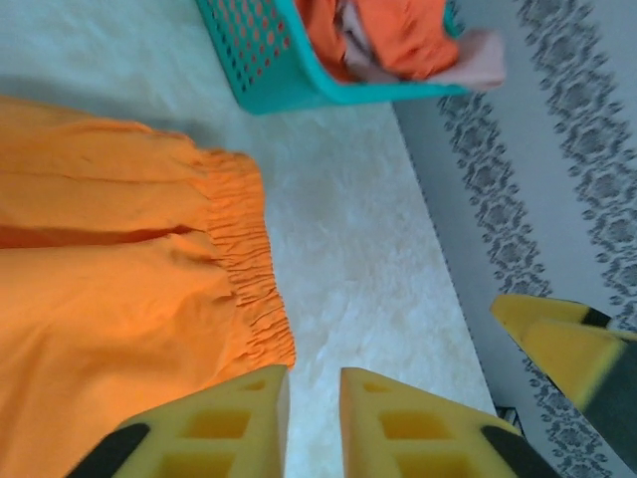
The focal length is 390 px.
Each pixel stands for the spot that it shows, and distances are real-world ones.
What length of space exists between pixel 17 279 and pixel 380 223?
1.201 ft

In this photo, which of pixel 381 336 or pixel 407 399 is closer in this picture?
pixel 407 399

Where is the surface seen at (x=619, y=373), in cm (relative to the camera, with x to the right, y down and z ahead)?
(12.9, 5.5, 16.2)

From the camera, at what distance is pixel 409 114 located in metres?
0.613

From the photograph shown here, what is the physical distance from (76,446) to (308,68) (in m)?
0.231

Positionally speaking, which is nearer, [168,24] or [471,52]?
[168,24]

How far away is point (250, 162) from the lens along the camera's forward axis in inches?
10.04

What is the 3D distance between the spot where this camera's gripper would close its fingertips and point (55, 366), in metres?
0.132

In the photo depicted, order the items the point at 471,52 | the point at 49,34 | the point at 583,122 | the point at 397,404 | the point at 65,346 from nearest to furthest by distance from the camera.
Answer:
1. the point at 397,404
2. the point at 65,346
3. the point at 49,34
4. the point at 471,52
5. the point at 583,122

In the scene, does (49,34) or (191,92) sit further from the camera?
(191,92)

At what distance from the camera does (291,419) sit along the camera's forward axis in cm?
30.3

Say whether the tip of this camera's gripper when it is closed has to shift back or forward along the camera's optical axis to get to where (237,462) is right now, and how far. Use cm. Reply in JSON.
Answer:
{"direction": "back", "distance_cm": 3.8}

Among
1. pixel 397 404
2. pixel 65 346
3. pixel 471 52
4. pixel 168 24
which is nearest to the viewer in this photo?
pixel 397 404

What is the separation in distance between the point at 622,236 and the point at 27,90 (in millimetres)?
617

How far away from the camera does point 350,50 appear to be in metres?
0.371

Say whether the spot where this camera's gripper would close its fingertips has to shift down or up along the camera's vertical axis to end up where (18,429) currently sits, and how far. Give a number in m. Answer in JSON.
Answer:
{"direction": "down", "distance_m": 0.039}

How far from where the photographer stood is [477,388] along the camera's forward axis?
54.9 cm

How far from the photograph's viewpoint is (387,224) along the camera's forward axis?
18.61 inches

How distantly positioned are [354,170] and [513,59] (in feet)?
0.909

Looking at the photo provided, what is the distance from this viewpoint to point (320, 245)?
1.229ft

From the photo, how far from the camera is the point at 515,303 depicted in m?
0.283

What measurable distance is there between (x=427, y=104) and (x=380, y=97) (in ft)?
1.072

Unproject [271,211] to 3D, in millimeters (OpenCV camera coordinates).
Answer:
(-35, -26, 337)

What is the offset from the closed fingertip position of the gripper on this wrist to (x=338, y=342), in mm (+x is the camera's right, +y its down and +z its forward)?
(24, 58, 268)

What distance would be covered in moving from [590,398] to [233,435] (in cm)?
16.6

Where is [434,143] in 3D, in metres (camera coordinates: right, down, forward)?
(0.189, -0.151, 0.601)

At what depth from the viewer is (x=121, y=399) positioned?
0.177m
